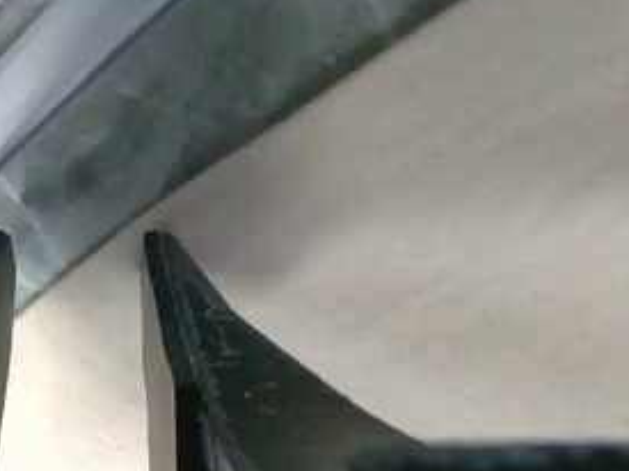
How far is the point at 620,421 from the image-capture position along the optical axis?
0.161m

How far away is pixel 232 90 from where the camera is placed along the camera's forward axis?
0.427 feet

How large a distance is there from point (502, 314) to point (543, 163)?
27 mm

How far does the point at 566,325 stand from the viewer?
0.490 feet

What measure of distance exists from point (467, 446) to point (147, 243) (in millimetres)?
105

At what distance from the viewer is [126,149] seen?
0.456 feet

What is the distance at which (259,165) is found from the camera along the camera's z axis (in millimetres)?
138

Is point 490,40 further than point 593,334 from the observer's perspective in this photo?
No

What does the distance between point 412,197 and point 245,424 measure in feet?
0.212

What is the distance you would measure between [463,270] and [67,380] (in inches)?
2.86

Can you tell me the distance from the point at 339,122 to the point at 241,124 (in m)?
0.013

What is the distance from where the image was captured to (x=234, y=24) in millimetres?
124

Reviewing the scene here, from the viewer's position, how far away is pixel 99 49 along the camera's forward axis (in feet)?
0.419

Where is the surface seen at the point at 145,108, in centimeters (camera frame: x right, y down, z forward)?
(-2.3, -1.7, 13.4)

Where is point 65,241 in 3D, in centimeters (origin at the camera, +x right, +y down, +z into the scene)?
(-3.9, 0.1, 15.2)

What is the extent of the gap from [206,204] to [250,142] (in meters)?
0.013

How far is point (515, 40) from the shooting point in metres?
0.122

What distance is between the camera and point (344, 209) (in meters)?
0.141

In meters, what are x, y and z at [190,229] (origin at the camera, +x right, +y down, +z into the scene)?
(-0.019, -0.001, 0.147)
